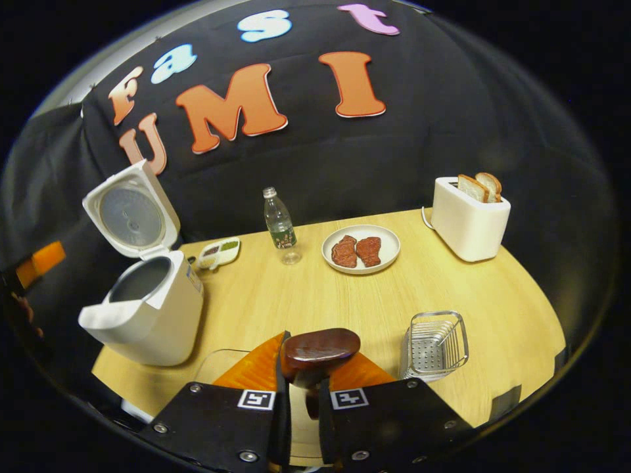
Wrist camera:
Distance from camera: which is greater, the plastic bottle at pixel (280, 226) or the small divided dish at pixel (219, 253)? The small divided dish
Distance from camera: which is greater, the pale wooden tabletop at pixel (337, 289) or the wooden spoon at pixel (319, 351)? The pale wooden tabletop
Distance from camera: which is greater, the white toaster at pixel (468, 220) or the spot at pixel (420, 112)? The spot at pixel (420, 112)
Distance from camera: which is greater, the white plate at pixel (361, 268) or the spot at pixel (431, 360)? The white plate at pixel (361, 268)
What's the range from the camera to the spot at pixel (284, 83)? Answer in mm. 503 millimetres
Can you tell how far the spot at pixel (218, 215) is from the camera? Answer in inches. 31.0 inches
